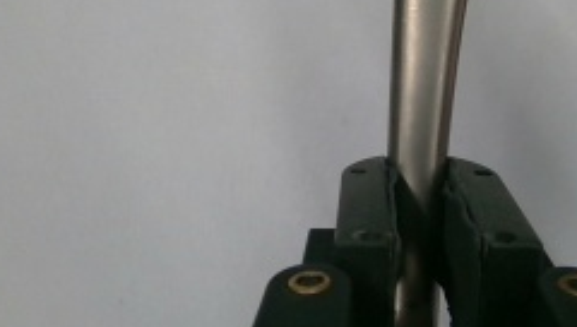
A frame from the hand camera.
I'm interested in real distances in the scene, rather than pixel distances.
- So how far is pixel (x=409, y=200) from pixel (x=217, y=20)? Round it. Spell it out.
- Eleven centimetres.
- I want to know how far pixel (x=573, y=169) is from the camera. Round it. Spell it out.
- Fifteen centimetres.
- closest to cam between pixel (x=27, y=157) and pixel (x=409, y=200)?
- Pixel (x=409, y=200).
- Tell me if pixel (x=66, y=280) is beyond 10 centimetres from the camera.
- Yes.
